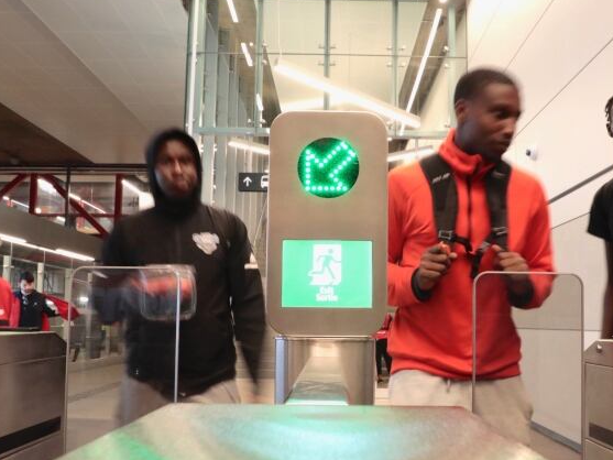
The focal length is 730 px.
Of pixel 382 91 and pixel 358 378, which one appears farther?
pixel 382 91

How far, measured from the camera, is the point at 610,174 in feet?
15.0

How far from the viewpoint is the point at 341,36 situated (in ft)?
33.7

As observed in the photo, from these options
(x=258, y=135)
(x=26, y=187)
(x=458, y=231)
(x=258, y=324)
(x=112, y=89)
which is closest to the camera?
(x=458, y=231)

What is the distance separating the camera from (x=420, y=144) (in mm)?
11613

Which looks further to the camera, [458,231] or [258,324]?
[258,324]

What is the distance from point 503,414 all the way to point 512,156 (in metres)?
6.01

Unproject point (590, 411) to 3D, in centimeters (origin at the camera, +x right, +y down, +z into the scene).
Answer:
(90, 58, 226)

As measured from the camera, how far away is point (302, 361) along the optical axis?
5.80 ft

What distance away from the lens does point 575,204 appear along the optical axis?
5.34 m

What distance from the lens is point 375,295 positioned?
1757 mm

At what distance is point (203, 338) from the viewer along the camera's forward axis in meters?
2.15

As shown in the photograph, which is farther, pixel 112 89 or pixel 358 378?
pixel 112 89

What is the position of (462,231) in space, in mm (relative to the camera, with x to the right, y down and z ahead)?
(364, 4, 1673)

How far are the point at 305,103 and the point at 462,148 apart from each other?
9.79 m

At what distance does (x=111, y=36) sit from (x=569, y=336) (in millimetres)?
9170

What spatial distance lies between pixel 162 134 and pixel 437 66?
28.0 ft

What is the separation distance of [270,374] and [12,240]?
10801 mm

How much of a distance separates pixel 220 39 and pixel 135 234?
343 inches

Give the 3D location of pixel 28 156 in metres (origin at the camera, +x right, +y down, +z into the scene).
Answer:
(-6.65, -1.75, 17.75)

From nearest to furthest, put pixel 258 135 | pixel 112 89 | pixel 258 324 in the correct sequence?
1. pixel 258 324
2. pixel 258 135
3. pixel 112 89

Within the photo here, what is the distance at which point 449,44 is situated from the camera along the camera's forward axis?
10106 mm

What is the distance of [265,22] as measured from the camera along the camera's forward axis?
1002 centimetres
